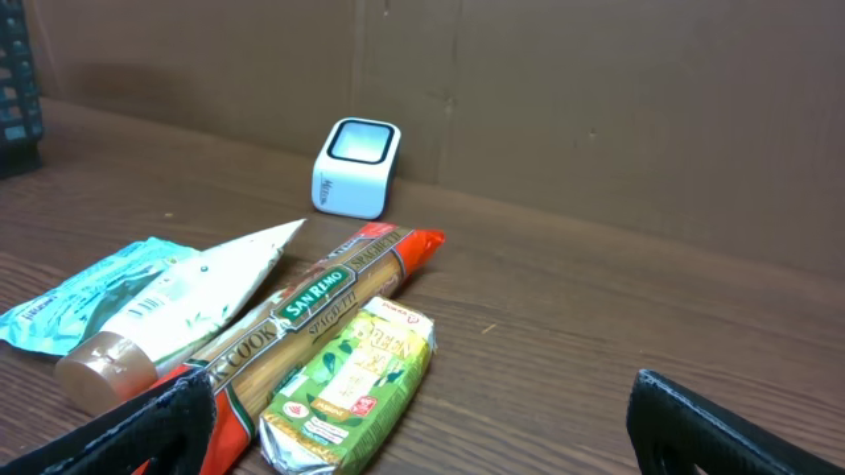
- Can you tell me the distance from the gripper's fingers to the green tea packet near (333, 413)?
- 6.9 in.
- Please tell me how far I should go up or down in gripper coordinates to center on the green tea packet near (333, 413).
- Down: 4.9 in.
